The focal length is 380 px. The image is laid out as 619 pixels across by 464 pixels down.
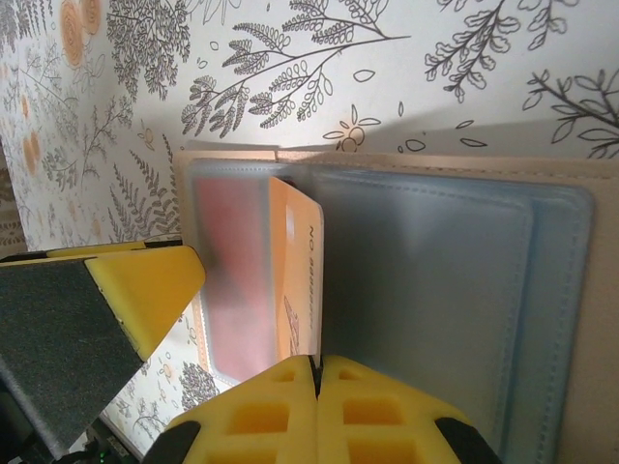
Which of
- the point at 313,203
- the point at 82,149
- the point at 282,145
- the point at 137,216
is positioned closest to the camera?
the point at 313,203

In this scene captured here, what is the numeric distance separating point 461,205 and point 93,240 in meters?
0.291

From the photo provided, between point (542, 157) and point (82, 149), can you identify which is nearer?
point (542, 157)

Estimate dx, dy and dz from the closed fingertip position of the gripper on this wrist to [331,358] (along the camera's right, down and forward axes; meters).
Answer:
(0.003, -0.006, -0.006)

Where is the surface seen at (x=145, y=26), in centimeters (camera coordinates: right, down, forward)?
(-7.7, -9.5, 17.2)

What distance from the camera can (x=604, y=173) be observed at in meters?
0.068

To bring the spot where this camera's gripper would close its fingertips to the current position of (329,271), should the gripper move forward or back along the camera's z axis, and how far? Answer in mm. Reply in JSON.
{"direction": "forward", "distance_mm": 23}

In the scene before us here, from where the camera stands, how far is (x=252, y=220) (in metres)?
0.134

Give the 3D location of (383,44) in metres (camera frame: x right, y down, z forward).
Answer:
(0.018, -0.046, 0.093)

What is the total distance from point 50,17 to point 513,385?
342 millimetres

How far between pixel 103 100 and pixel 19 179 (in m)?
0.324

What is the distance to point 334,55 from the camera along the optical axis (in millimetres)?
104

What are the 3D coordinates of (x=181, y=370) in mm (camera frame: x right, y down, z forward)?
(-77, 82, 220)

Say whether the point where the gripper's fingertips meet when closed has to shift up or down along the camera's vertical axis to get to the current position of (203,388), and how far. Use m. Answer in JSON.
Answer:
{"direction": "down", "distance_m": 0.049}

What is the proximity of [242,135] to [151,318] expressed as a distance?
0.070 m

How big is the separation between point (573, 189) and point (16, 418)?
15.8cm

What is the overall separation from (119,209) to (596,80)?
24.6 cm

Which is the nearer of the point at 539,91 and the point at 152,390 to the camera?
the point at 539,91

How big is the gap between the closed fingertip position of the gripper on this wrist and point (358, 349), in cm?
2.5

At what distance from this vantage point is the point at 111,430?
1.228 feet

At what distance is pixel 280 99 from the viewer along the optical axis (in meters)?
0.121

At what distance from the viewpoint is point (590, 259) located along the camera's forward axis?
0.070 m

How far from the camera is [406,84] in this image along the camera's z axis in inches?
3.57

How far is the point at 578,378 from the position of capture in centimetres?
7.5

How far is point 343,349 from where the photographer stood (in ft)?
0.390

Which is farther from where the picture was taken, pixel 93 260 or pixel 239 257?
pixel 239 257

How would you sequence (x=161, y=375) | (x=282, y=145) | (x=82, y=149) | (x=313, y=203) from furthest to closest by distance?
1. (x=82, y=149)
2. (x=161, y=375)
3. (x=282, y=145)
4. (x=313, y=203)
